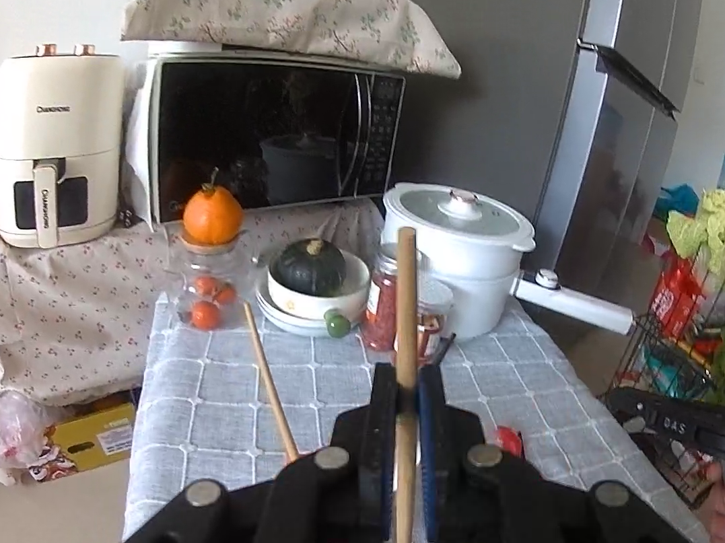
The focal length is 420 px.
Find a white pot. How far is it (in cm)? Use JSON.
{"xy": [474, 239], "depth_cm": 53.6}
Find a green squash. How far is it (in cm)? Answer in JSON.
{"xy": [309, 266], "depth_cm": 56.2}
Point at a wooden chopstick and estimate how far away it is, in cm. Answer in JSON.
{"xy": [407, 236], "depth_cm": 14.7}
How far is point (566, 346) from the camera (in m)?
1.13
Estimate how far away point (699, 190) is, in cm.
224.6
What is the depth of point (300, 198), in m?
0.71
